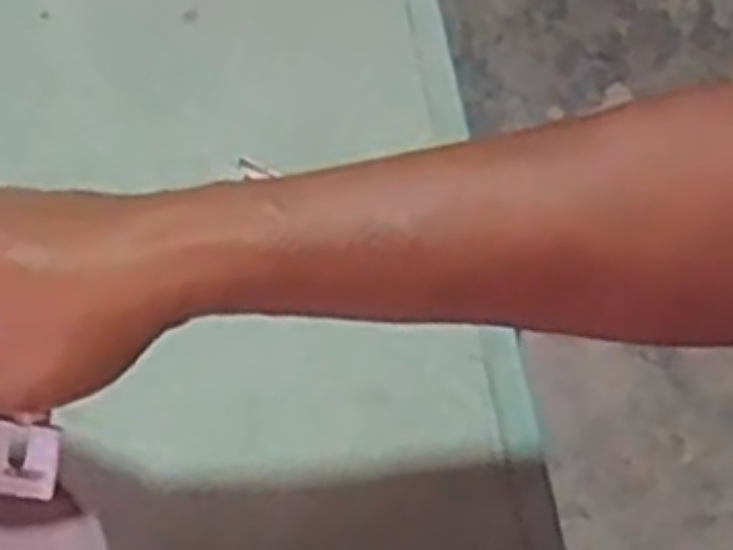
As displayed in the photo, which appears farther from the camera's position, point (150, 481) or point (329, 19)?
point (329, 19)

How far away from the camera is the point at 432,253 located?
38.8 cm

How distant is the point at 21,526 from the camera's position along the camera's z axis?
1.514 feet

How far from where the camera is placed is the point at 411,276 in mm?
394

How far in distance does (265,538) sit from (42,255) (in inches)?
9.22

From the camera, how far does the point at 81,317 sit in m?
0.389

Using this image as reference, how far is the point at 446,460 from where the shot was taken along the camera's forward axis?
0.601 meters

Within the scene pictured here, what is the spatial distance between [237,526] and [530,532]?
0.137 meters

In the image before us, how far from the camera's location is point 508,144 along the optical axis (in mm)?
405

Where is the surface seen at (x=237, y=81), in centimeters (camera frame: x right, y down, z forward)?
(-7.3, -10.9, 68.9)

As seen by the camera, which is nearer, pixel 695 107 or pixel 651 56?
pixel 695 107

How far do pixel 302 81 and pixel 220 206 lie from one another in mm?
304

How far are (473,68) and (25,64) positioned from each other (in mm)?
1077

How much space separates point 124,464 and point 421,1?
0.313 meters

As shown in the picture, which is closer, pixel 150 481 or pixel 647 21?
pixel 150 481

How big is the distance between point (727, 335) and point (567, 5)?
4.605 ft

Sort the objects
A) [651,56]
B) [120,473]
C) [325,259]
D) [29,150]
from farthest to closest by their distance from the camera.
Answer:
[651,56]
[29,150]
[120,473]
[325,259]

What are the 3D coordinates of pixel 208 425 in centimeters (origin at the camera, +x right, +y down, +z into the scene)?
(-7.6, 7.3, 60.0)

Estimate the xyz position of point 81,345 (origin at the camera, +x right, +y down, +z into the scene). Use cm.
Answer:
(-9.0, 2.2, 38.9)

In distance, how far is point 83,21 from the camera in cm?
69.9

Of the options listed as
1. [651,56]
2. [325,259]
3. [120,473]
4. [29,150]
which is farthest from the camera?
[651,56]

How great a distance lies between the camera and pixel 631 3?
5.801 ft

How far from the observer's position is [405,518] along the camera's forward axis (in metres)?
0.590
